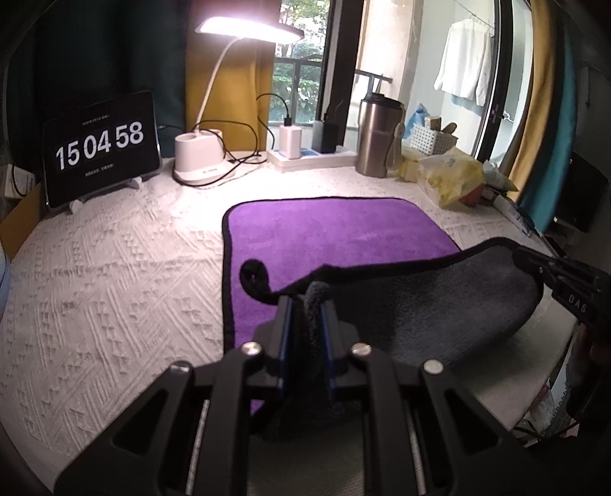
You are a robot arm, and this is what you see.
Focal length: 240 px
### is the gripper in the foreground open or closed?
Mostly closed, small gap between fingers

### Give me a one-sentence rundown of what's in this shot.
Robot grippers are handling a purple and dark grey cloth on a white textured tablecloth, with a lit lamp, a clock display, a tumbler and a window behind.

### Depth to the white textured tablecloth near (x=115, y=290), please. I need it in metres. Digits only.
0.172

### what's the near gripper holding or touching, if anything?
It appears to be pinching a bunched-up part of the dark grey side of the cloth.

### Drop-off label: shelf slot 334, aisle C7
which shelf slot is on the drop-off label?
Slot 334

